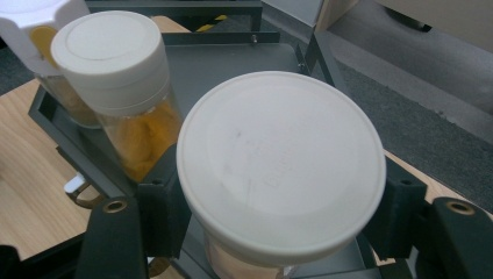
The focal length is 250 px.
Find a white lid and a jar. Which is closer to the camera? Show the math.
White lid: pixel (108, 51), depth ≈ 12.2 cm
Jar: pixel (33, 19), depth ≈ 14.2 cm
Comparison: 12.2 < 14.2
Closer to the camera: white lid
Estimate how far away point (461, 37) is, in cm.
108.9
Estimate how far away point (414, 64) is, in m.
1.415
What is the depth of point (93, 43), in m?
0.124
